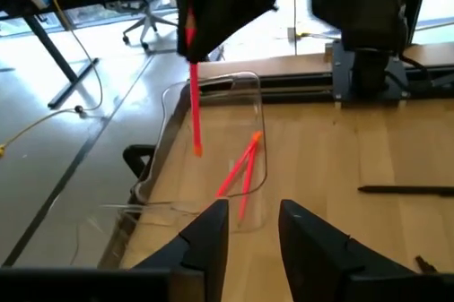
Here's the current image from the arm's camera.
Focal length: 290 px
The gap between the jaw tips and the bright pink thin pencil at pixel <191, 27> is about 180 millimetres.
